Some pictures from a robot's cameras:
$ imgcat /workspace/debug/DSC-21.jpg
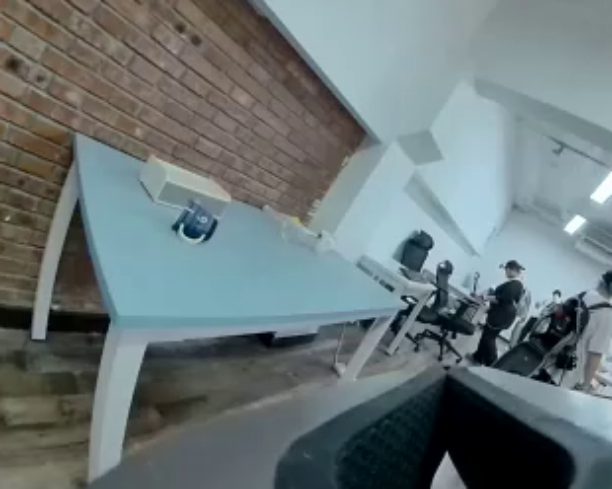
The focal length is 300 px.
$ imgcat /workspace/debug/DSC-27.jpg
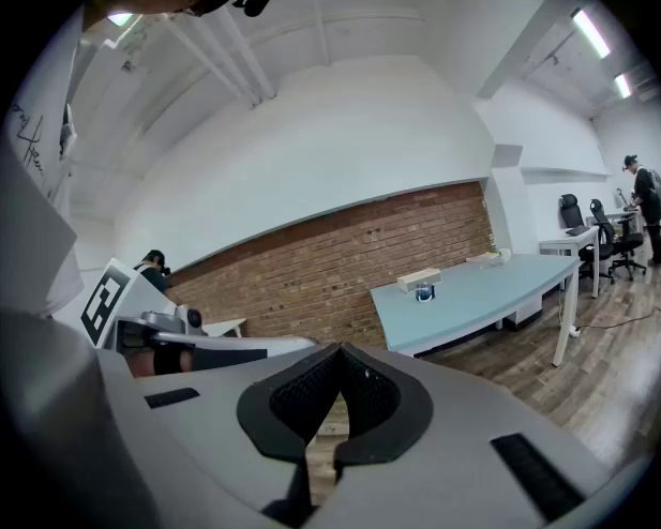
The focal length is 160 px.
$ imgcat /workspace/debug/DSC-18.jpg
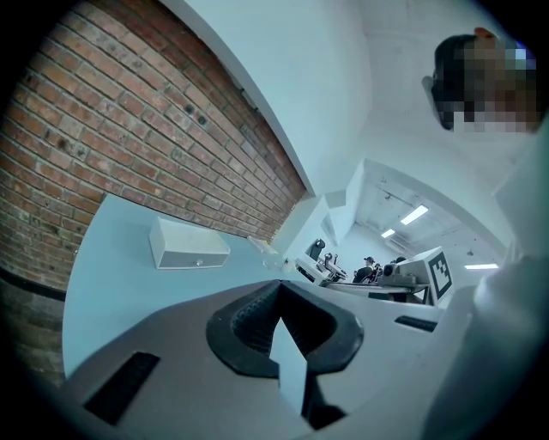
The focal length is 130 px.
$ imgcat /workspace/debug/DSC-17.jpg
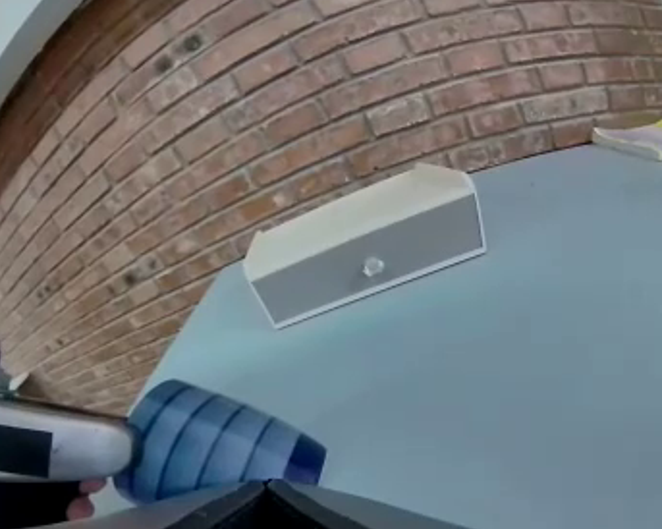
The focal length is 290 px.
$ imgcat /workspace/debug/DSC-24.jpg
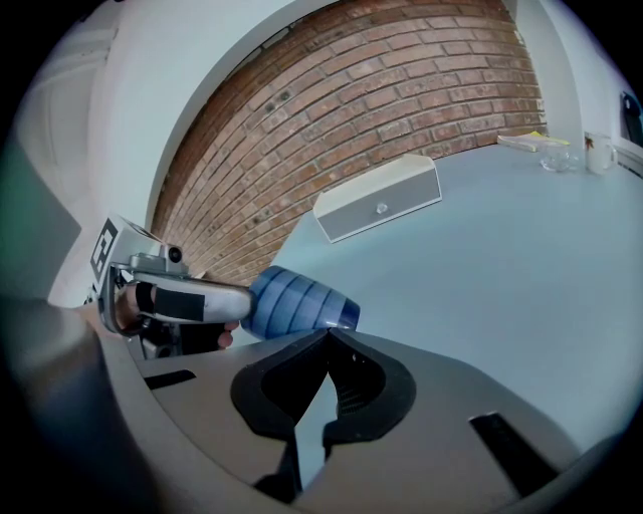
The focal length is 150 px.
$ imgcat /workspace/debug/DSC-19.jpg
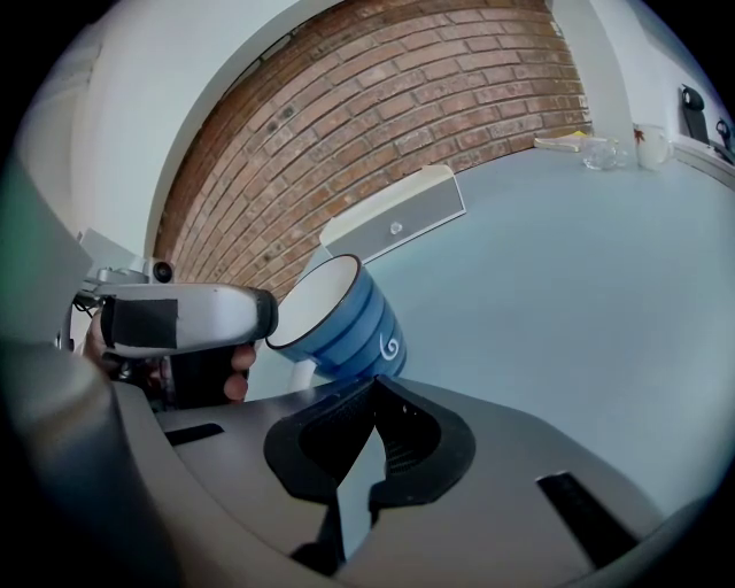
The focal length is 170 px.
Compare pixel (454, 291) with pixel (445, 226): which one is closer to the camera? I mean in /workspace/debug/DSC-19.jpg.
Pixel (454, 291).
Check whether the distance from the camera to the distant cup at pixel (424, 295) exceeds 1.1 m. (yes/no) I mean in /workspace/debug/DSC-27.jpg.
No.
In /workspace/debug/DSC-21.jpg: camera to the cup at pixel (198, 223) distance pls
0.8 m.
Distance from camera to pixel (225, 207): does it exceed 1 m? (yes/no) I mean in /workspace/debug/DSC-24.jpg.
No.
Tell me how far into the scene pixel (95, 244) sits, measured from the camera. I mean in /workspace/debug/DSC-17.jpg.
0.6 m.
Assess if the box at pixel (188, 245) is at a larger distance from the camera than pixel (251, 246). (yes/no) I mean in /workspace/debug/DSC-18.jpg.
No.
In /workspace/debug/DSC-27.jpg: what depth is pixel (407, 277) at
0.9 m.
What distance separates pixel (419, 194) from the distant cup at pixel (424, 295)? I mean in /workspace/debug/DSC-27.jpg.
0.9 m.
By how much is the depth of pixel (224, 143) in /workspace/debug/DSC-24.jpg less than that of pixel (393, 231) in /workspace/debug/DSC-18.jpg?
3.2 m.
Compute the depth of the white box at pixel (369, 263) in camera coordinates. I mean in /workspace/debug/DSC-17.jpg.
0.3 m.
